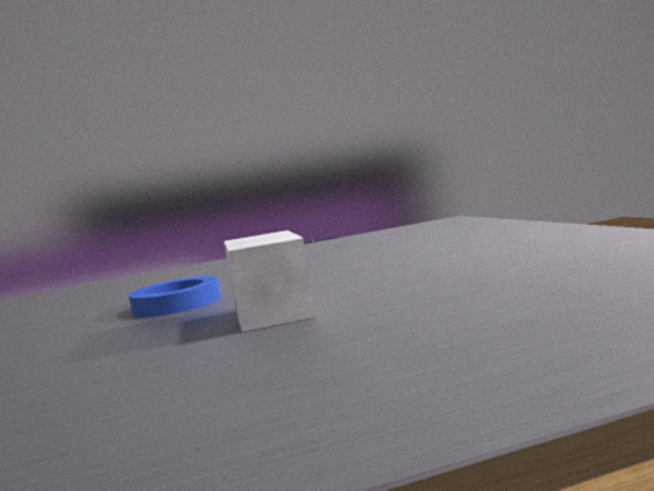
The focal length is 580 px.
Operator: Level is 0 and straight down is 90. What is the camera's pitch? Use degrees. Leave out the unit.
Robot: 7
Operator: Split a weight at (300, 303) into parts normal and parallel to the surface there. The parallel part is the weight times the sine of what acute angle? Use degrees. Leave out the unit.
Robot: 90
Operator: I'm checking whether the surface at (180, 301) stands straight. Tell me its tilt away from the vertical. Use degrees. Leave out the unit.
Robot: 0
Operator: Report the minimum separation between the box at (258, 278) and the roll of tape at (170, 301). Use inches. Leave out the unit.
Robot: 2.9
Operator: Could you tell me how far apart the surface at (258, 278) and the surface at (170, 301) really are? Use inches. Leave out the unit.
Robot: 7.3
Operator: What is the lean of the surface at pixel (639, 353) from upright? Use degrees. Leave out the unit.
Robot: 90
